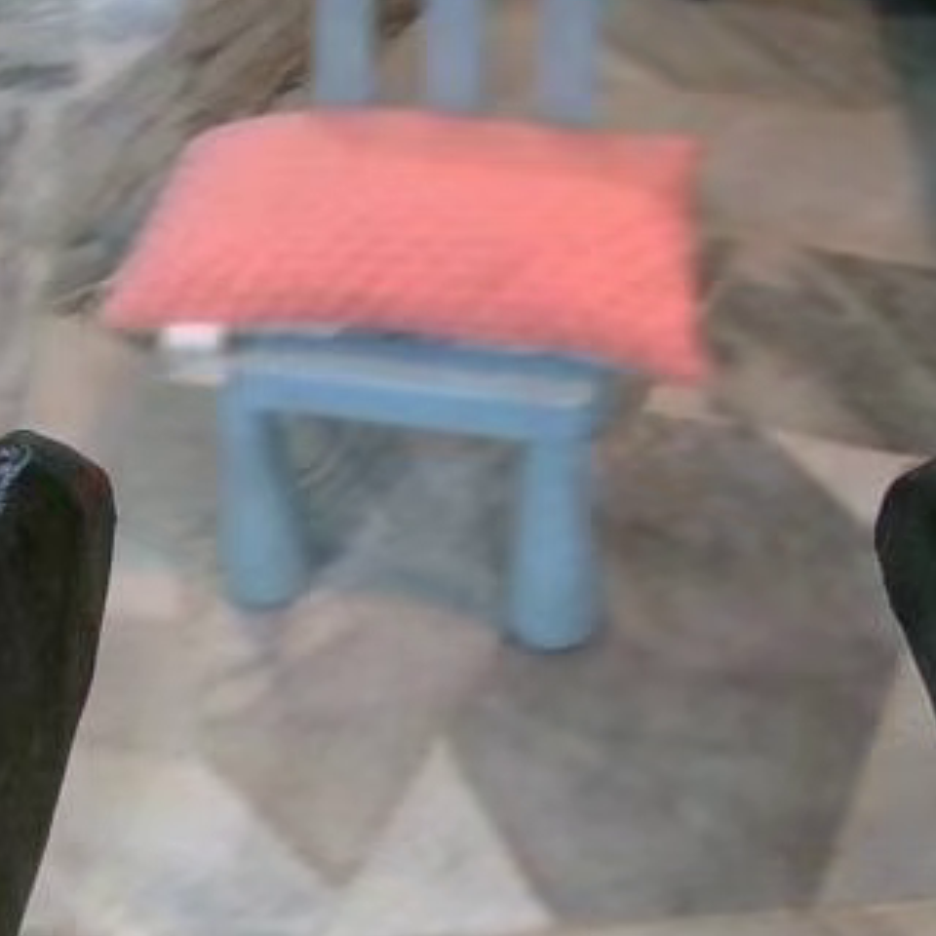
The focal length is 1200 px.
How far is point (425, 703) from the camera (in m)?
1.001
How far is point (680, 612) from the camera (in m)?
1.058
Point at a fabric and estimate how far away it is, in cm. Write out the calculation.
Position in the image: (504, 232)
Edge pixels: (159, 210), (695, 259)
Apparent size = sqrt((695 - 159)^2 + (259 - 210)^2) = 538 px
Real size ≈ 40.4 cm
Distance from the camera = focal length * real size / apparent size = 1200 * 40.4 / 538 = 90.1 cm
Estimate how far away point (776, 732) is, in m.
0.973
